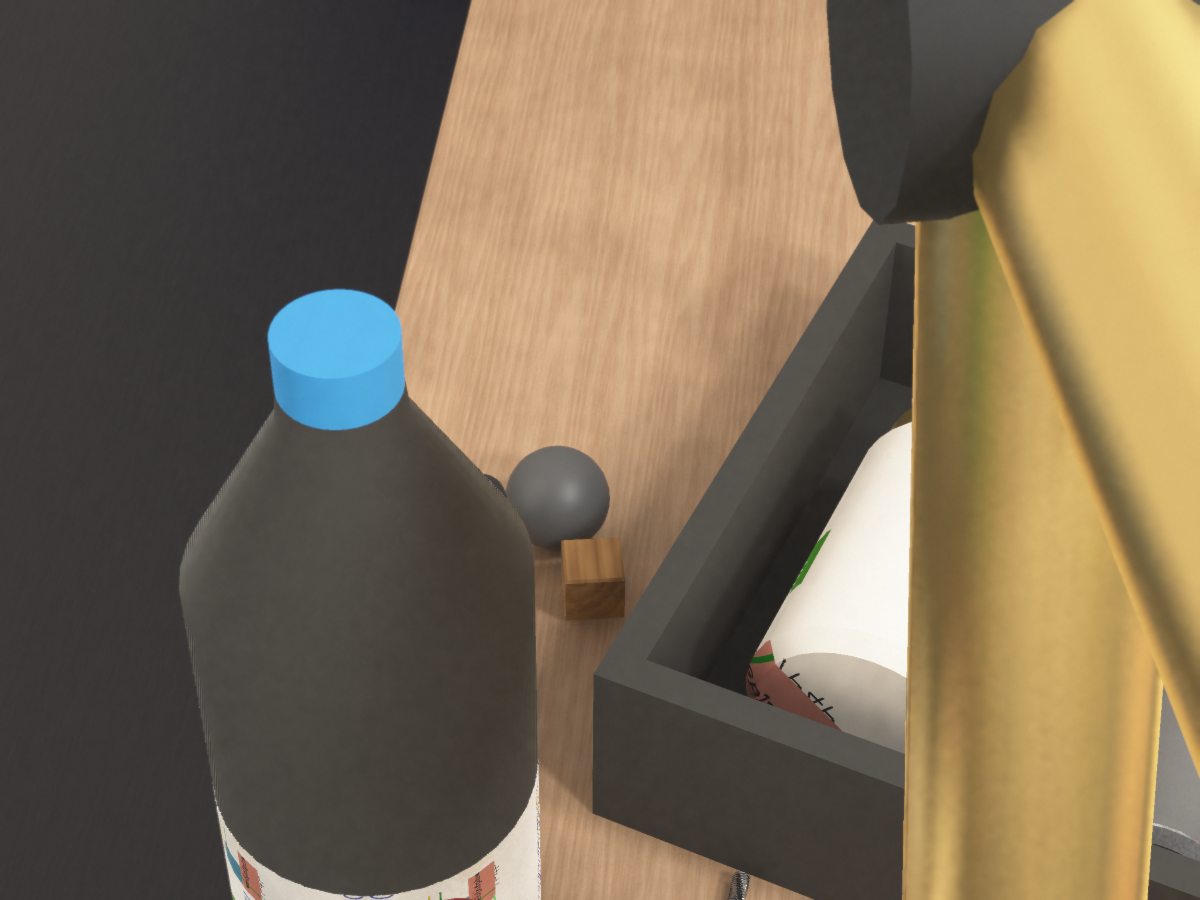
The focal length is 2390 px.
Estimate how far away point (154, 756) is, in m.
1.87
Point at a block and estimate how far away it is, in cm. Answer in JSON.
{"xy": [593, 578], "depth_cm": 87.6}
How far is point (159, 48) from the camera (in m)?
2.53
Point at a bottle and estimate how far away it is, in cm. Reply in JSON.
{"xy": [364, 638], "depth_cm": 55.9}
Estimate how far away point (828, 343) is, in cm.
88.9
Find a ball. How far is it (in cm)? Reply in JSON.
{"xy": [559, 495], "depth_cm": 88.8}
